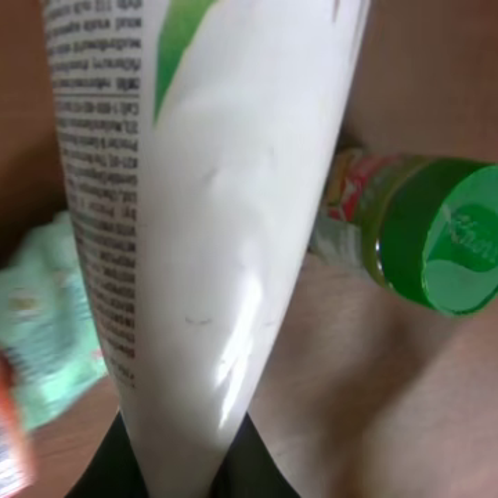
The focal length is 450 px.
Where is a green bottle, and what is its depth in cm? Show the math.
Location: (423, 222)
Opposite edges: (404, 297), (444, 157)
Size in pixels = sqrt((444 - 404)**2 + (297 - 157)**2) = 146 px
Physical size ~ 6.2 cm
Depth = focal length * physical size / size in pixels = 450 * 6.2 / 146 = 19.1 cm
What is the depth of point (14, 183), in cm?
19.3
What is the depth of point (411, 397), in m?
0.335
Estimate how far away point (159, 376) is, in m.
0.064
